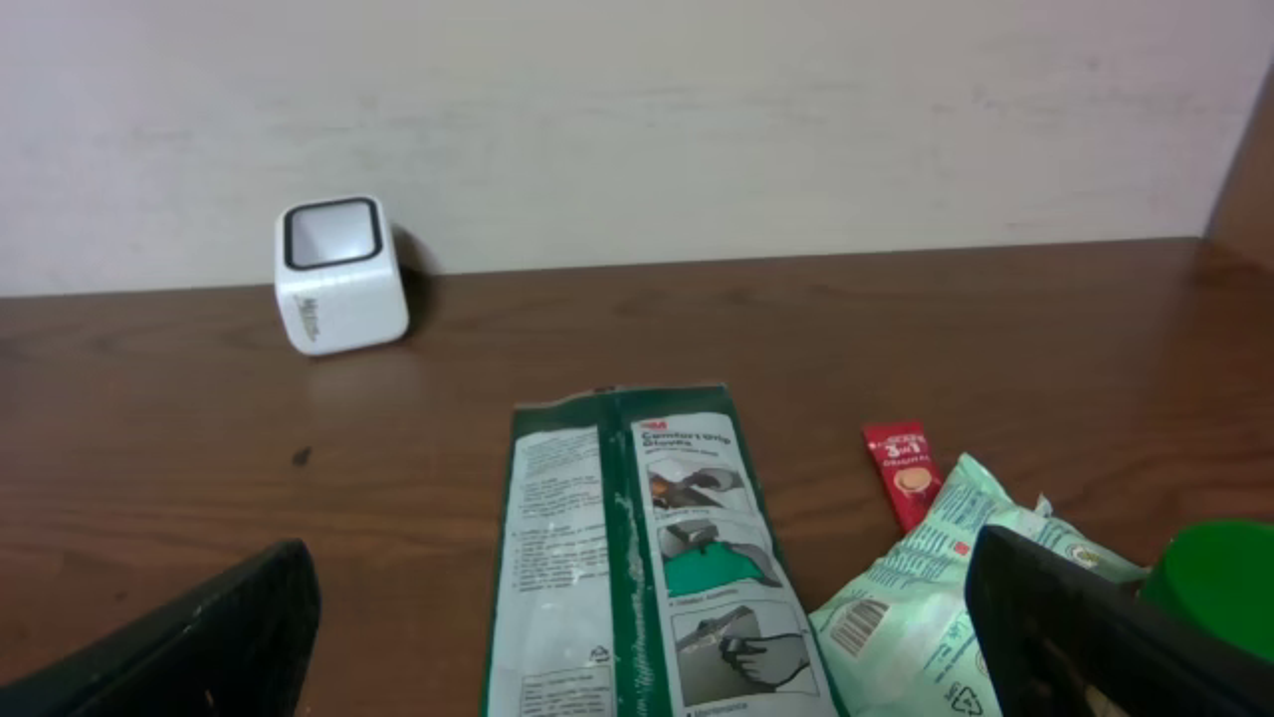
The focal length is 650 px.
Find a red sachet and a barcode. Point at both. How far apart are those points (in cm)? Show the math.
Red sachet: pixel (896, 441), depth ≈ 36.0 cm
Barcode: pixel (860, 618), depth ≈ 26.0 cm
Gap in the image plane ≈ 8.1 cm
Depth gap = 36.0 - 26.0 = 10.0 cm
Total distance = √(gap in the image plane² + depth gap²) = √(8.1² + 10.0²) = 12.9 cm
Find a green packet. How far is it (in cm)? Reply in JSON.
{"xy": [651, 624], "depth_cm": 25.8}
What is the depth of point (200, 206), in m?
0.581
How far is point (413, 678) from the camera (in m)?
0.262
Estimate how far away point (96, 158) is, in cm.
55.9
